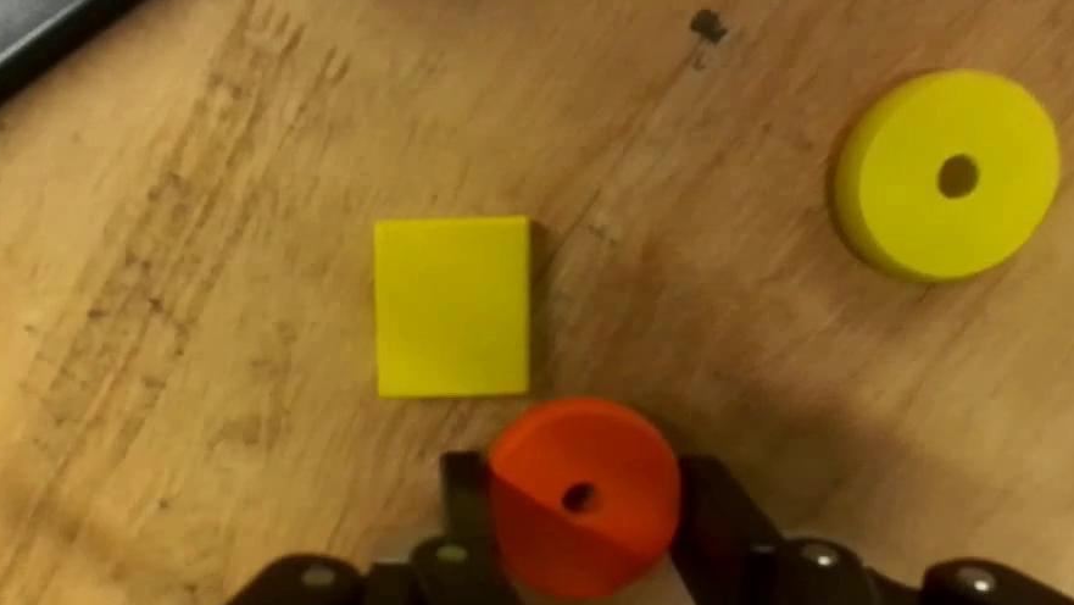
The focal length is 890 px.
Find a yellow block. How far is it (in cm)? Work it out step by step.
Location: (454, 306)
Edges: (452, 218), (452, 397)
Size in pixels = 397 - 218 = 179 px
True size: about 3.2 cm
Distance = focal length * true size / size in pixels = 890 * 3.2 / 179 = 15.9 cm
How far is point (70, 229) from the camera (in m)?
0.17
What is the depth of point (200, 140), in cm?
16.2
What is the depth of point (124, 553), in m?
0.18
